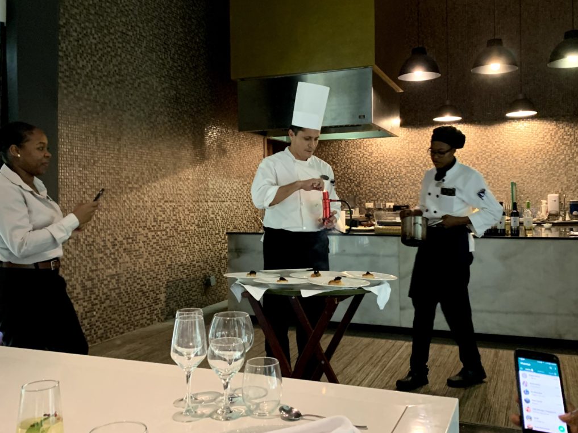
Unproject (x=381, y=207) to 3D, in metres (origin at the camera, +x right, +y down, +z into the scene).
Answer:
(1.21, -0.11, 7.05)

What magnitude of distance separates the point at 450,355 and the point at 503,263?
0.85 m

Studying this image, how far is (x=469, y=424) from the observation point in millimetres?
2638

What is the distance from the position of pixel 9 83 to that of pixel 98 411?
9.33 ft

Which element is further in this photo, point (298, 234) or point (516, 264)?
point (516, 264)

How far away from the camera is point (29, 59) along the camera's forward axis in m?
3.31

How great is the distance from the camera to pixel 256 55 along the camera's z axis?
16.5 ft

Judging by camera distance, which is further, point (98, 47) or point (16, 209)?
point (98, 47)

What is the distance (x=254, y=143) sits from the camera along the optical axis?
671 centimetres

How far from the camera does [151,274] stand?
15.7 feet

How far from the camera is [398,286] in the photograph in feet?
14.5

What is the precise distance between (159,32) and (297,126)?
98.6 inches

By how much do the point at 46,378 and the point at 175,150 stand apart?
4029 mm

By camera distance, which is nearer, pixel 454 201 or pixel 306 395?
pixel 306 395

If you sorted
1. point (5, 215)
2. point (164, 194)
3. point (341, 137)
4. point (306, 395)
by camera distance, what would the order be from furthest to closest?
1. point (341, 137)
2. point (164, 194)
3. point (5, 215)
4. point (306, 395)

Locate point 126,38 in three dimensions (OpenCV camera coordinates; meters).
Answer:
(-1.34, -1.48, 4.47)

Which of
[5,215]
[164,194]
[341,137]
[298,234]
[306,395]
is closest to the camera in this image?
[306,395]

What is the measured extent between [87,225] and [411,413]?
3.48 m

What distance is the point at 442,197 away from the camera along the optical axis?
327 centimetres

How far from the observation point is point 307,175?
3.08 metres

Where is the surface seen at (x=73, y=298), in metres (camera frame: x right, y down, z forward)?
(-1.54, 0.59, 3.91)

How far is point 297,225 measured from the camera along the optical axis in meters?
2.97

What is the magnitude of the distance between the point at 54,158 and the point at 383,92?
3088 millimetres
